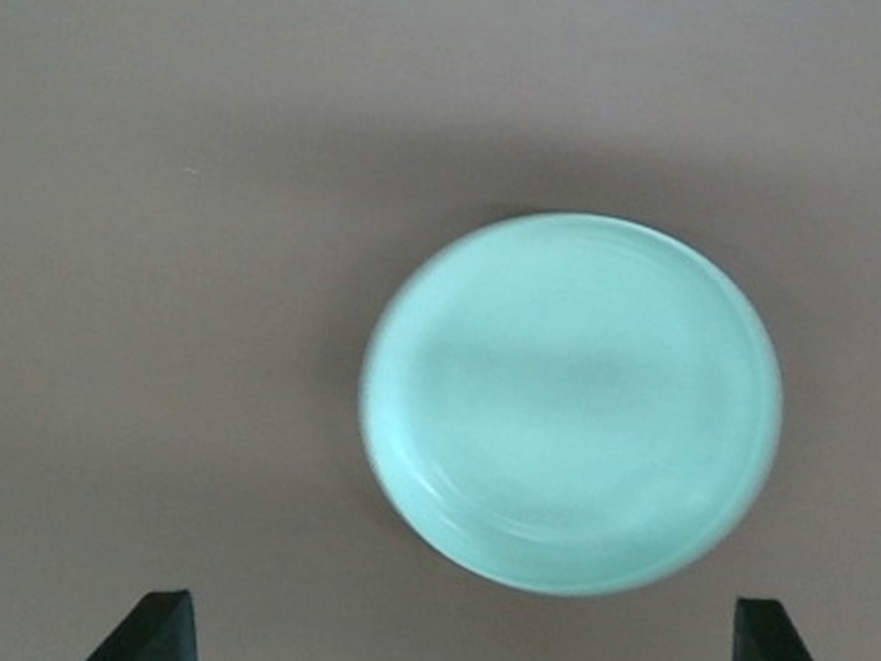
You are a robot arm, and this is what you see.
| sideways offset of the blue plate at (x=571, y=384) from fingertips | Right 0.032 m. |
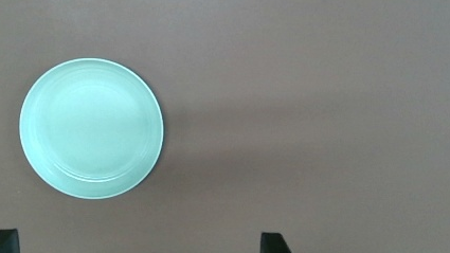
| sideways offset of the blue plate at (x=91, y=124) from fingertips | Left 0.098 m. |
